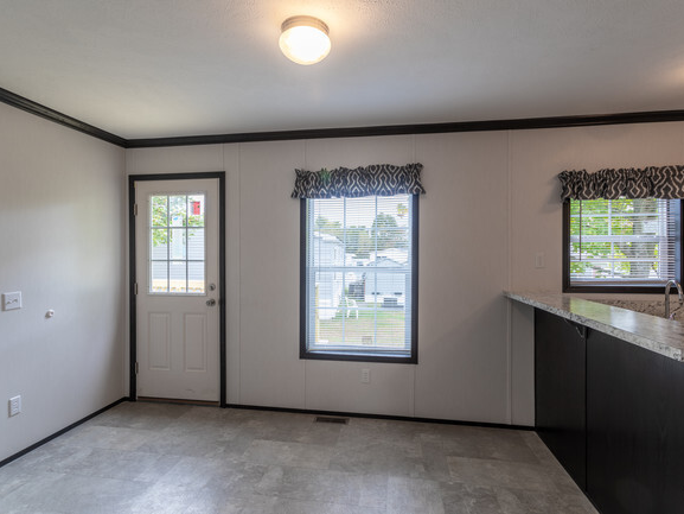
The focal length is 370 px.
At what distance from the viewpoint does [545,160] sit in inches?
120

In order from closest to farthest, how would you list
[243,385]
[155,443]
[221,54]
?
[221,54], [155,443], [243,385]

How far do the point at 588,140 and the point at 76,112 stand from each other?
160 inches

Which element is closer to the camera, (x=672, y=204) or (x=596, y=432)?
(x=596, y=432)

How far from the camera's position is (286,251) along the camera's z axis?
335cm

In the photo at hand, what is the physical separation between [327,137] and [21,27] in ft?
6.80

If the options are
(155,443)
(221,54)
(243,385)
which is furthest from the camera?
(243,385)

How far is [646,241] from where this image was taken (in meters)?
2.97

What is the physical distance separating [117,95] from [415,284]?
8.77 feet

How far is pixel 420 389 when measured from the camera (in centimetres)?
318

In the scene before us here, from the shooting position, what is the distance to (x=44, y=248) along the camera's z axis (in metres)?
2.75

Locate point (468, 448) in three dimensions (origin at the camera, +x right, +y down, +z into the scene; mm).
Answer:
(935, 1410, 2737)

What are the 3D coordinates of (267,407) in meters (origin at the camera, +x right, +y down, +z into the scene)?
(-0.69, 1.38, 3.37)

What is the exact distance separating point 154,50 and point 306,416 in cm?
292

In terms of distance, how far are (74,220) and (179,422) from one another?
6.26 ft

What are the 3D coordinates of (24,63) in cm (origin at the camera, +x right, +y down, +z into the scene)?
(-186, -113, 211)

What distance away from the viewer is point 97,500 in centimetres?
210

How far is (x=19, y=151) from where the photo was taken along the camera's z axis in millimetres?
2550

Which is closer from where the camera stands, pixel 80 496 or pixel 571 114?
pixel 80 496

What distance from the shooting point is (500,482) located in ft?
7.57

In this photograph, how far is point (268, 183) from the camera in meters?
3.37

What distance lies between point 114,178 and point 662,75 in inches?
170

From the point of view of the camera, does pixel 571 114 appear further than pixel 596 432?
Yes
